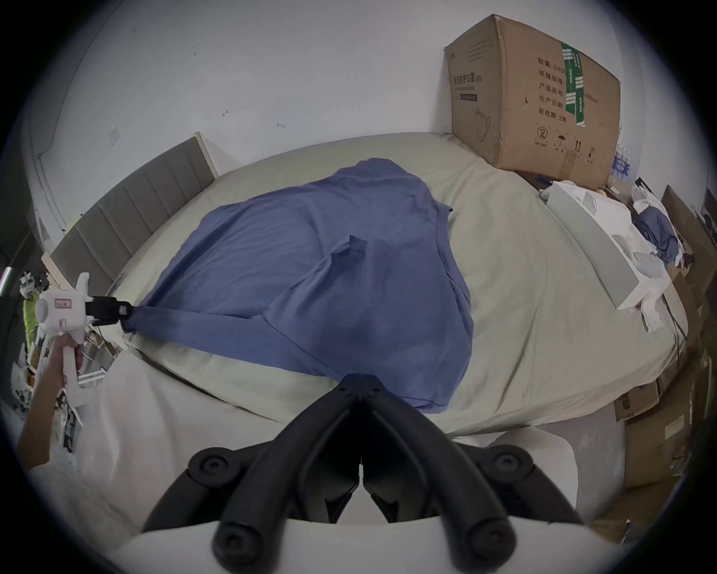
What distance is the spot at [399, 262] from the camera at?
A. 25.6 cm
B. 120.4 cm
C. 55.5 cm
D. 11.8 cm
A
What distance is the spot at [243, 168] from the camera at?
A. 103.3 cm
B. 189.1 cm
A
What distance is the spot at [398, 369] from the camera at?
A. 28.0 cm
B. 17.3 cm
B
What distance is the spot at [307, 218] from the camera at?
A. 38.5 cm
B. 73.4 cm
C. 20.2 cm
A
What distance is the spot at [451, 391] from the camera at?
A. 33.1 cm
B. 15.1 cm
B
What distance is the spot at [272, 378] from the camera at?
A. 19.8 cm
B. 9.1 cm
A
